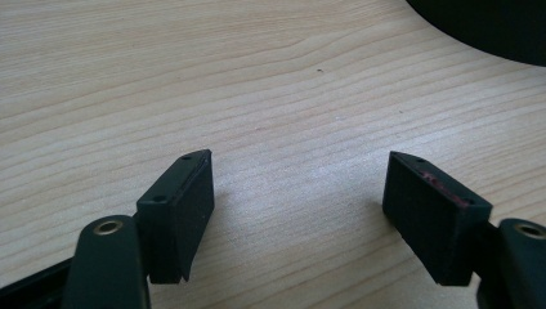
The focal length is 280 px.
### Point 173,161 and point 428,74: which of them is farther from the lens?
point 428,74

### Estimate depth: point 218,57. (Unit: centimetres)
14.9 centimeters

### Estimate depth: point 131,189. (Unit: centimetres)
11.3 centimeters

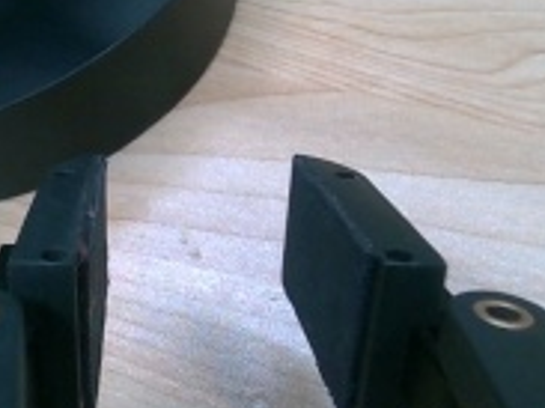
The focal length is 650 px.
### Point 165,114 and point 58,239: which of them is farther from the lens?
point 165,114

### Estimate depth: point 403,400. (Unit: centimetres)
8.2 centimeters

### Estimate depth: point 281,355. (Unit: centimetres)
12.9 centimeters

